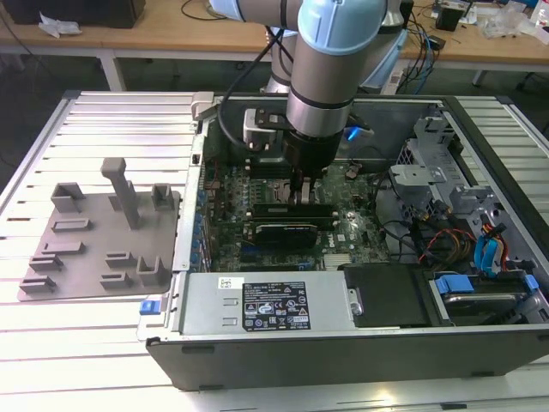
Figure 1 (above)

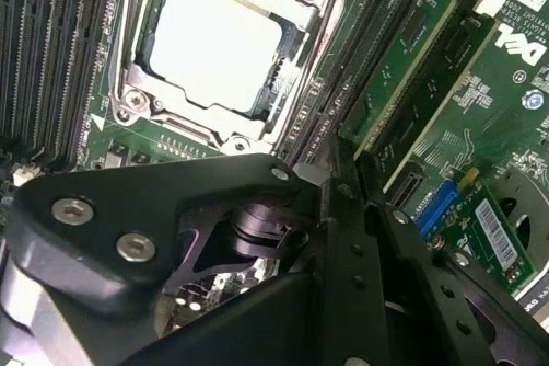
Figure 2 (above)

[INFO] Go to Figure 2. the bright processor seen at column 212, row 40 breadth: 4 centimeters
